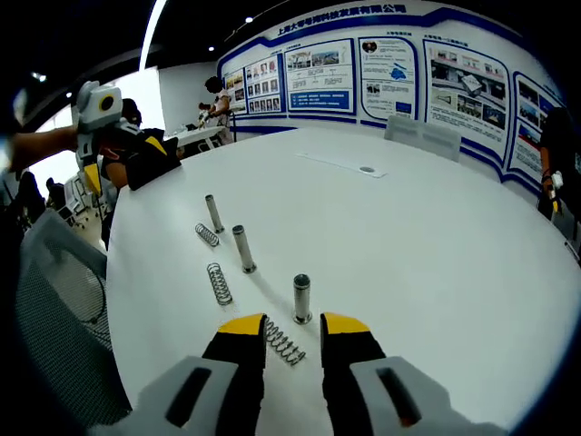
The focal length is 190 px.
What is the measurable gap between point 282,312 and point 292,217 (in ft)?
0.52

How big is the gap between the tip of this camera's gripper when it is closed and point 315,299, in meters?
0.05

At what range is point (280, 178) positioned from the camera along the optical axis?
421mm

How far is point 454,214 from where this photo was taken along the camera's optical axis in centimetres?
28.1

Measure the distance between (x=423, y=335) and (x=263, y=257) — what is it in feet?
0.64

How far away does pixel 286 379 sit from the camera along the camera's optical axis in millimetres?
112

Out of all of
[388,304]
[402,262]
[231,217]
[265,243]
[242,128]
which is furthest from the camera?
[242,128]

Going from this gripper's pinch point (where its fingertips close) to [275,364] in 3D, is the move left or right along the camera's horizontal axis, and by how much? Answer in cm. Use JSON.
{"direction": "left", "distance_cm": 1.9}

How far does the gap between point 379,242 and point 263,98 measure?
3522 millimetres

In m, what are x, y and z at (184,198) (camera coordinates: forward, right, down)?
(0.377, -0.244, -0.059)

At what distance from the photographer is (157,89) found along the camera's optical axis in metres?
2.60

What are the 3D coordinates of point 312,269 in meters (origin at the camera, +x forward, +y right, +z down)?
(0.207, 0.021, 0.049)

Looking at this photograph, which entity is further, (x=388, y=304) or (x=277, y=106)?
(x=277, y=106)

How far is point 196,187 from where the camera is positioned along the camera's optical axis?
420mm

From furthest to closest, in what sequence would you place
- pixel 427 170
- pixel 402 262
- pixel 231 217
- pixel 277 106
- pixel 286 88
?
pixel 277 106 > pixel 286 88 > pixel 427 170 > pixel 231 217 > pixel 402 262

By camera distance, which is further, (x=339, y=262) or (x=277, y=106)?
(x=277, y=106)

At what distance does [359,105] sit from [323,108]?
535 mm

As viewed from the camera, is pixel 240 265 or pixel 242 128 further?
pixel 242 128

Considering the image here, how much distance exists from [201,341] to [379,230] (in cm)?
25.7

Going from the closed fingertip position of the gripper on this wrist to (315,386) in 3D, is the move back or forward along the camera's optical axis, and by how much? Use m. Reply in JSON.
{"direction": "back", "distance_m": 0.020}

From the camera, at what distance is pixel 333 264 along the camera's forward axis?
0.689 feet

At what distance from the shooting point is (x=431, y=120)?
4.393ft

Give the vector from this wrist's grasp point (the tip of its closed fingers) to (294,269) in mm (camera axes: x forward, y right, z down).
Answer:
(82, -3, -12)

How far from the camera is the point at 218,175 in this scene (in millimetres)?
471

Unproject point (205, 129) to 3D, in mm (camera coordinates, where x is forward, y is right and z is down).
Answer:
(2028, -1121, -1208)

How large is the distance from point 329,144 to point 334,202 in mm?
471

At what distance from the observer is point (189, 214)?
12.45 inches
